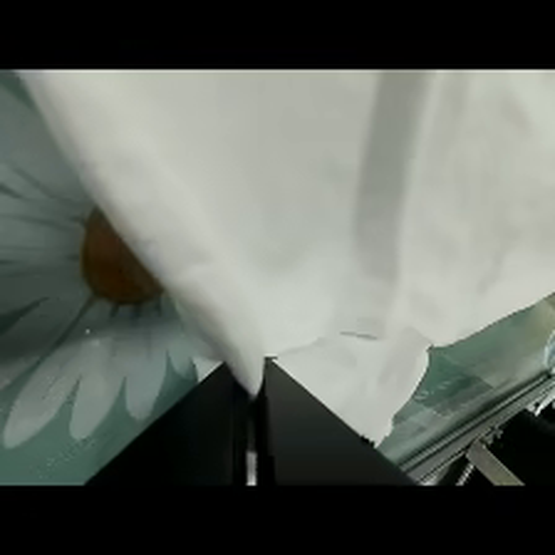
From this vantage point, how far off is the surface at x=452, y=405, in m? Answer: That's 0.467 m.
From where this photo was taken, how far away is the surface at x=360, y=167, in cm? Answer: Looks like 20.4 cm.
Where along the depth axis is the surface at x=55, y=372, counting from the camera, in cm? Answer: Depth: 15.4 cm.
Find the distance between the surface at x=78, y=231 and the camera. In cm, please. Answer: Depth: 13.7 cm.
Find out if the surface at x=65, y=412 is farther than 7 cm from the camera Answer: Yes
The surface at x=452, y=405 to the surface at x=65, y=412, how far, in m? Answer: It comes to 0.371 m.
